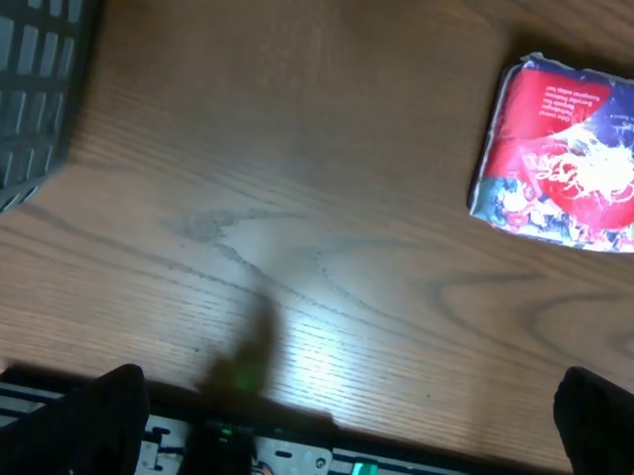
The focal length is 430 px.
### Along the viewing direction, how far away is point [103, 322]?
approximately 38.5 cm

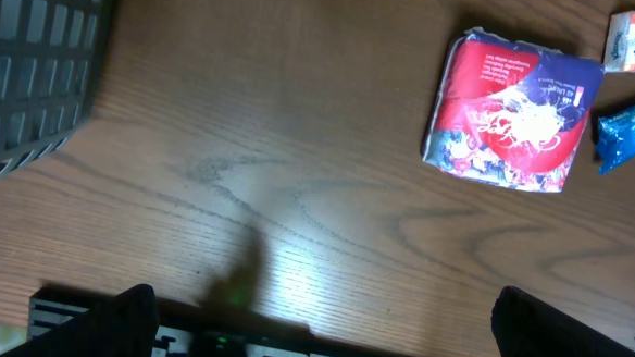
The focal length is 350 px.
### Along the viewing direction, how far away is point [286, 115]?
approximately 35.0 cm

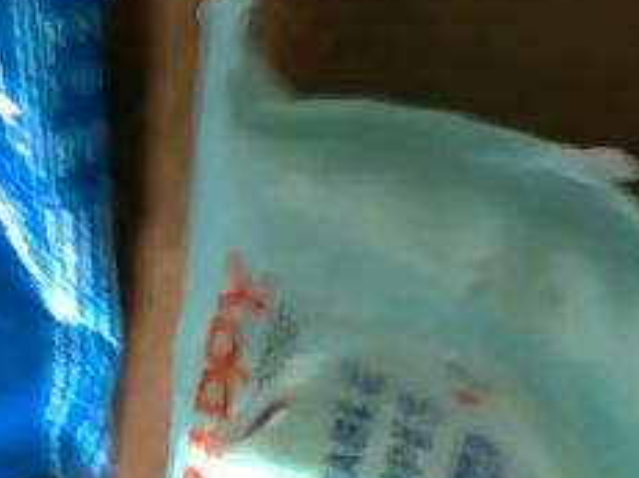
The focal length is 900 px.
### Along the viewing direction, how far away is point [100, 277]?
approximately 12.7 cm

